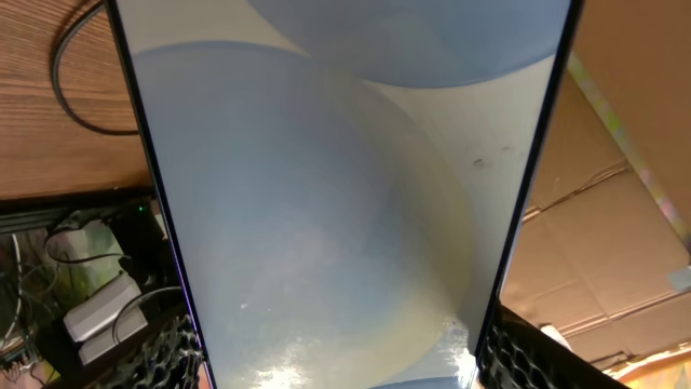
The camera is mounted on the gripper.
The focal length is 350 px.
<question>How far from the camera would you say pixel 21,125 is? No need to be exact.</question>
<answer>31 cm</answer>
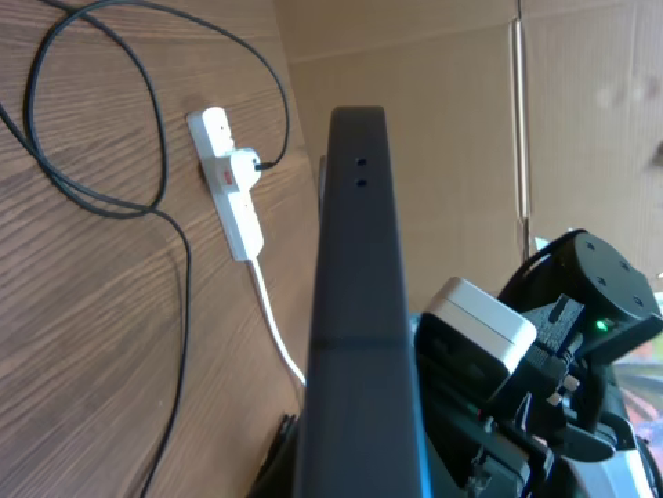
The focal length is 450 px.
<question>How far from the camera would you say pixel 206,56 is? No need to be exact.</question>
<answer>63 cm</answer>
